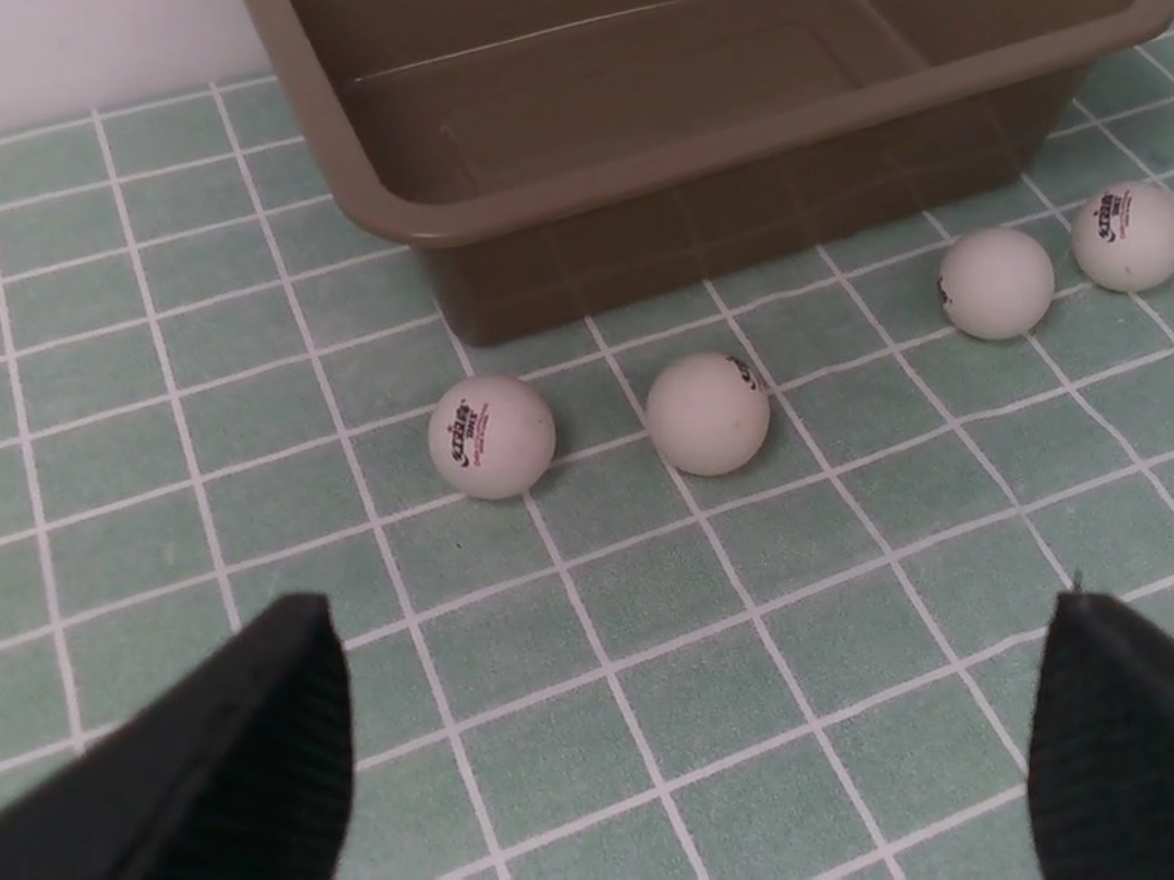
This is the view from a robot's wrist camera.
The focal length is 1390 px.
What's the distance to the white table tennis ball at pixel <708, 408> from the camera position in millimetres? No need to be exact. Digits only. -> 429
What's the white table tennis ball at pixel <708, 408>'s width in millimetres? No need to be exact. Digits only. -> 39
